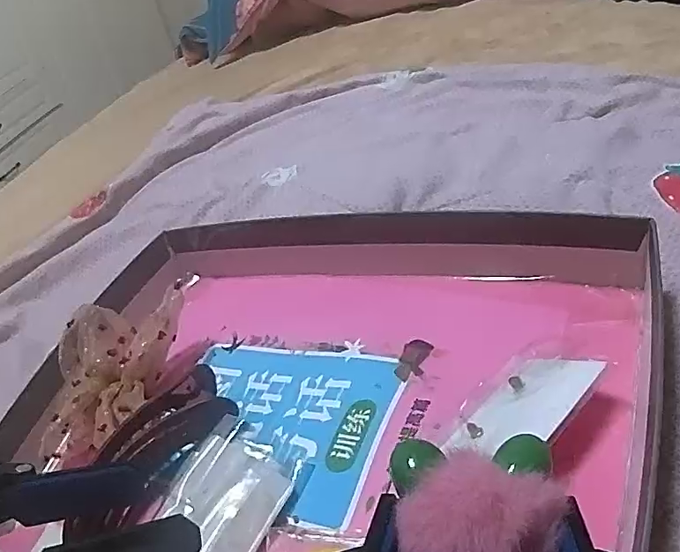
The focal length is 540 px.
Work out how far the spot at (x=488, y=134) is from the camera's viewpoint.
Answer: 39.4 cm
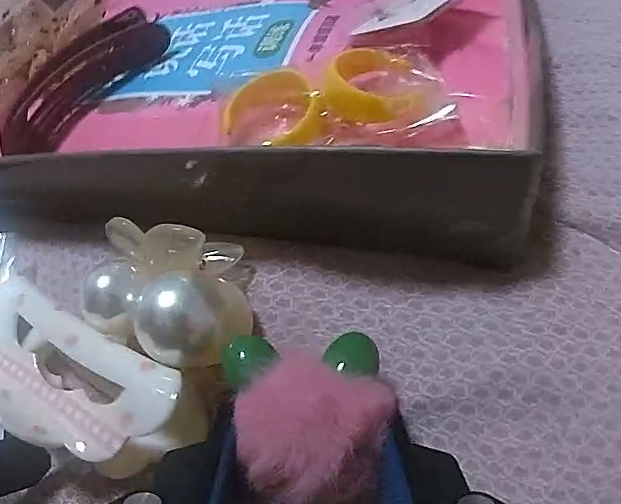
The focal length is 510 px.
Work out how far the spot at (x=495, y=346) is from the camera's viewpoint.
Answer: 11.8 cm
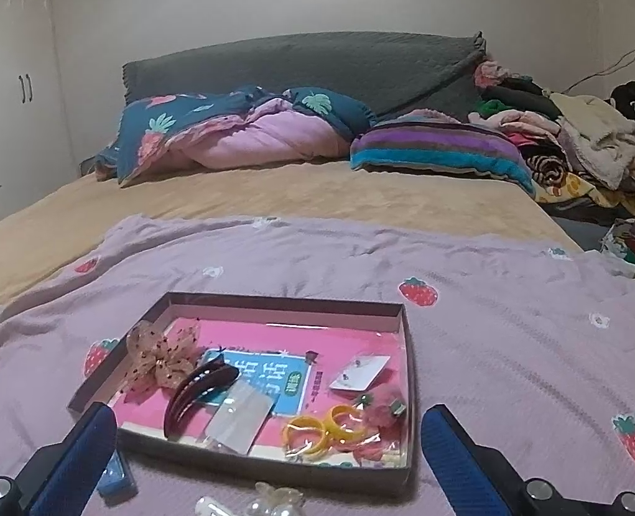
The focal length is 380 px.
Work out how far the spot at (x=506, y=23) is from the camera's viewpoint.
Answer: 170.6 cm
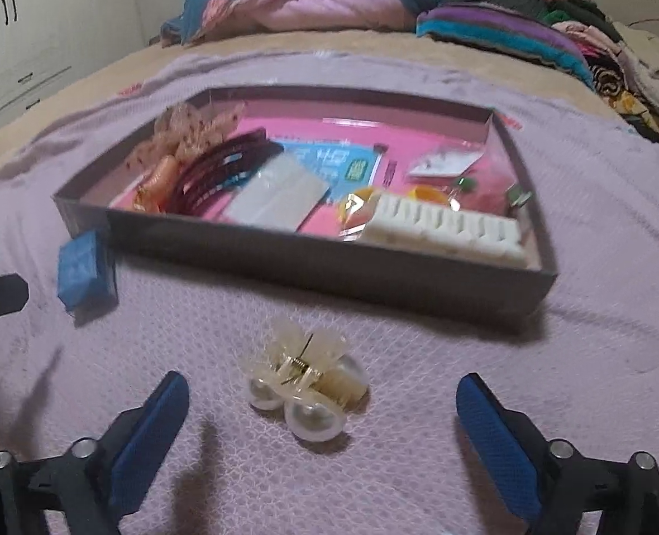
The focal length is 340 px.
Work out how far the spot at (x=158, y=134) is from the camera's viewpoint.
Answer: 25.3 cm
